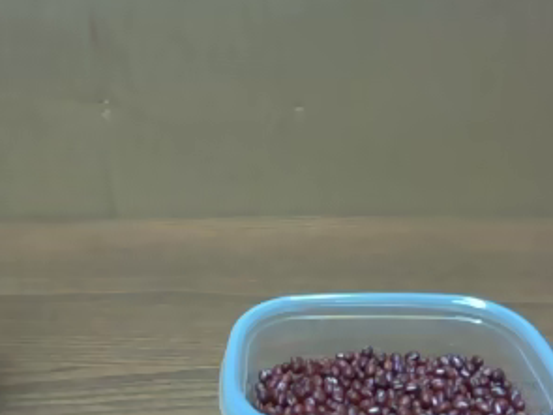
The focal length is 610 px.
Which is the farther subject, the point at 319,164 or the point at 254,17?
the point at 319,164

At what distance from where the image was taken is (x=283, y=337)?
0.34m

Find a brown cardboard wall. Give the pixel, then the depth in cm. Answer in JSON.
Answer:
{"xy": [231, 51], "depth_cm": 58.6}

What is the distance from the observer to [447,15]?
57.5 cm

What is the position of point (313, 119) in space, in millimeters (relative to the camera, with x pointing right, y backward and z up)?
(36, -611, 86)

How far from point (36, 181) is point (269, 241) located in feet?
0.85

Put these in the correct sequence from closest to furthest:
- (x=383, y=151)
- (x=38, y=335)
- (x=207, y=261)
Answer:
(x=38, y=335) → (x=207, y=261) → (x=383, y=151)

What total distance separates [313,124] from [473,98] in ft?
0.50

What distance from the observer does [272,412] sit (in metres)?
0.31

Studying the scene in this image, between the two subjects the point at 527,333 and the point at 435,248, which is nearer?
the point at 527,333

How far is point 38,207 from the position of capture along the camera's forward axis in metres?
0.64

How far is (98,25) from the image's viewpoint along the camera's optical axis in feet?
1.89

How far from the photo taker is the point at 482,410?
0.992 feet

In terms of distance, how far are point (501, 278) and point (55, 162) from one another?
445 millimetres

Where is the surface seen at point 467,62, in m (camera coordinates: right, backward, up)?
(0.177, -0.592, 0.134)

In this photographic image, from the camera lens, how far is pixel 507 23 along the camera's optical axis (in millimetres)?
578

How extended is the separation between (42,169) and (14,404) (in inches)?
12.56

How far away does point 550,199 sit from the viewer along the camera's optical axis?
2.115 feet
